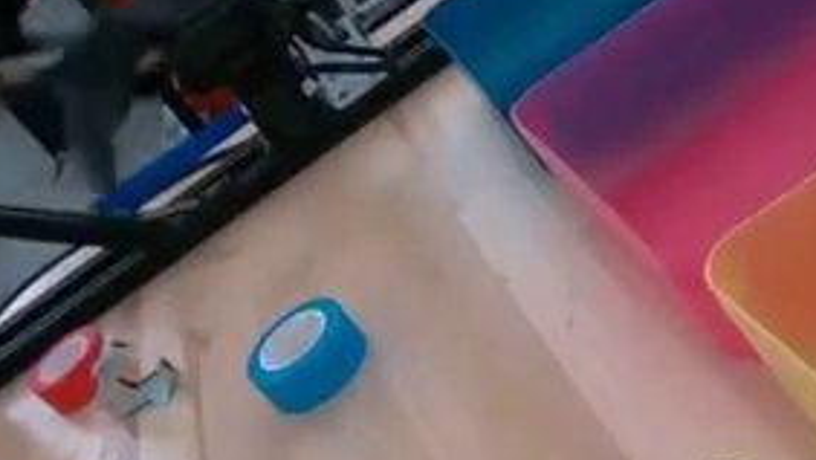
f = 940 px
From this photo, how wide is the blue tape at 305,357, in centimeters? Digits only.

6.2

